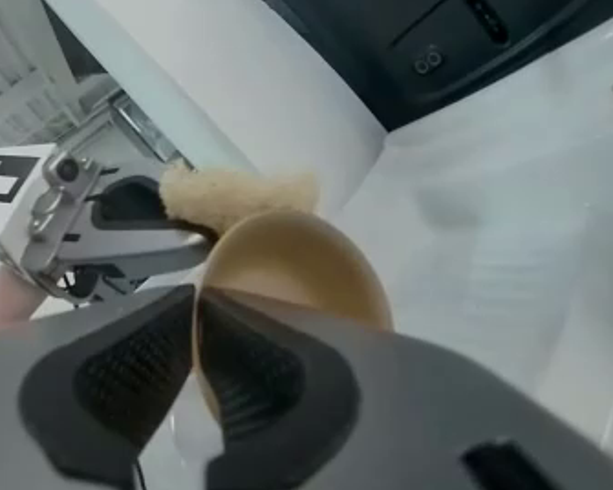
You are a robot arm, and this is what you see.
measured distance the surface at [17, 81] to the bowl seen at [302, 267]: 3074 millimeters
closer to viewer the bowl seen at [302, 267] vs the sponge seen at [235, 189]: the sponge
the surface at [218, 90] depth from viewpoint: 318 millimeters
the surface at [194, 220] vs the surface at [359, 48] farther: the surface at [359, 48]
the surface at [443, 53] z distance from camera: 375 millimeters
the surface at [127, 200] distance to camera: 174 millimeters
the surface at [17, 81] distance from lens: 1266 millimeters
